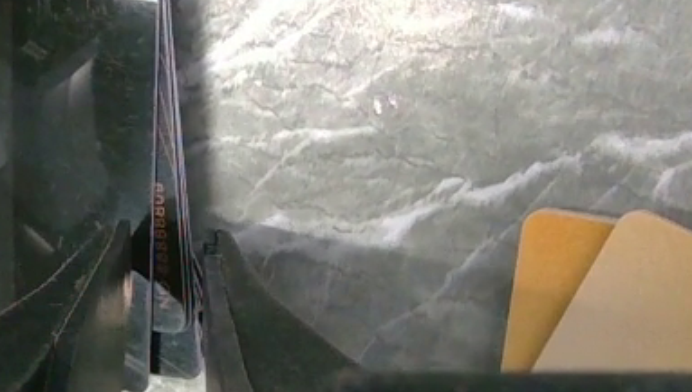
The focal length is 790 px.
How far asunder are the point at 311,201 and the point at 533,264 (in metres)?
0.040

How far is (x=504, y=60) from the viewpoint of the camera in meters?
0.130

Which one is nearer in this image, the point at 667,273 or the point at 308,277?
the point at 667,273

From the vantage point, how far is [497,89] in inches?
5.15

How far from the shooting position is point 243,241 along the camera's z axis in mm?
151

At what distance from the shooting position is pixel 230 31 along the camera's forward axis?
14.4cm

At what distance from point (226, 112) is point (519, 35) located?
54 millimetres

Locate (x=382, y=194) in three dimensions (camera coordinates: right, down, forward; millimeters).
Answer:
(6, 0, 140)

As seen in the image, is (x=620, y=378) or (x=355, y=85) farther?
(x=355, y=85)

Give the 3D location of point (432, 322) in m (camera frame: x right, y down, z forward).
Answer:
(0.014, 0.021, 0.141)

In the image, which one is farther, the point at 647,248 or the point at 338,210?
the point at 338,210

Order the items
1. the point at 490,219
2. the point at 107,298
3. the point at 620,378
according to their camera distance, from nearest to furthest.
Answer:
the point at 620,378, the point at 107,298, the point at 490,219

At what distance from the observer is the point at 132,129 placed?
14.5 cm

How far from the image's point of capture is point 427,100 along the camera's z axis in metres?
0.135

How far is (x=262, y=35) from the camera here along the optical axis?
14.2 centimetres

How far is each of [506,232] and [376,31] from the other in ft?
0.129

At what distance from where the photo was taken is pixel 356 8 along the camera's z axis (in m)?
0.136

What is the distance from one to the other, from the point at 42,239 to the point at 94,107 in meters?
0.032

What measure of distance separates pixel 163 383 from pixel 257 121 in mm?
61

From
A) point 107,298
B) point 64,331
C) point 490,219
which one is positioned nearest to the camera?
point 64,331

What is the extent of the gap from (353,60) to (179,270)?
0.168 feet

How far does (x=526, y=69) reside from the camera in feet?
0.423

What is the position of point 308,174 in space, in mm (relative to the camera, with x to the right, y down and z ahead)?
(-7, -4, 144)
